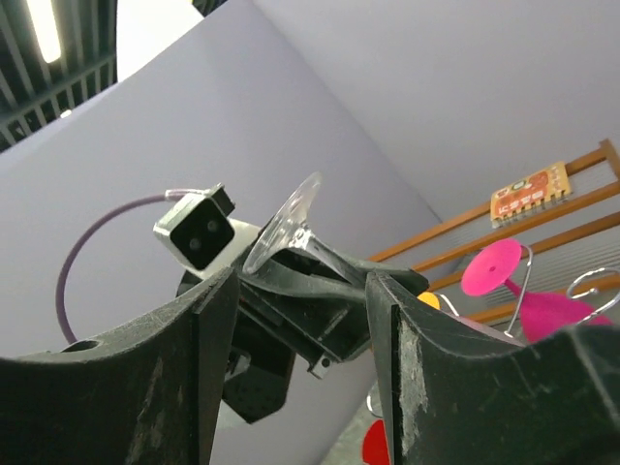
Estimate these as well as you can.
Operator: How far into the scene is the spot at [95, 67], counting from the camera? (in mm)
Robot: Roughly 3235mm.
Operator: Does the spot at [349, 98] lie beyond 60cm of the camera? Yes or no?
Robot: yes
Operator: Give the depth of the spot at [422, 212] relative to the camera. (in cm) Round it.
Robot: Around 104cm.
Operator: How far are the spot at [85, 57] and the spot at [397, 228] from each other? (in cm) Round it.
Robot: Just about 320cm.
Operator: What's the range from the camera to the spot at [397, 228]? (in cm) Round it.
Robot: Depth: 100cm.
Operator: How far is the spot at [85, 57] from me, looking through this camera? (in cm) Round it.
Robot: 302cm, roughly.
